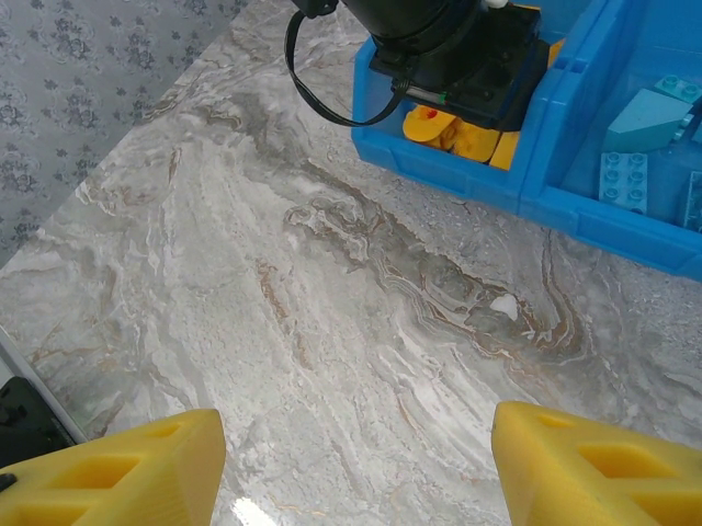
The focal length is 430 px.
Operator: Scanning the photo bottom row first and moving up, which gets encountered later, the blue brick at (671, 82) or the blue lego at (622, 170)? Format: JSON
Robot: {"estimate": "the blue brick"}
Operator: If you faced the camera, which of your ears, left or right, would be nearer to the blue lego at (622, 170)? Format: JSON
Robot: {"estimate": "left"}
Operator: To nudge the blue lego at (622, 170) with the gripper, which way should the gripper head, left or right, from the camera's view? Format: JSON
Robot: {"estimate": "right"}
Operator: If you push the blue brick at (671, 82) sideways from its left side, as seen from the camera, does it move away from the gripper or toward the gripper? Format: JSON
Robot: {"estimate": "away from the gripper"}
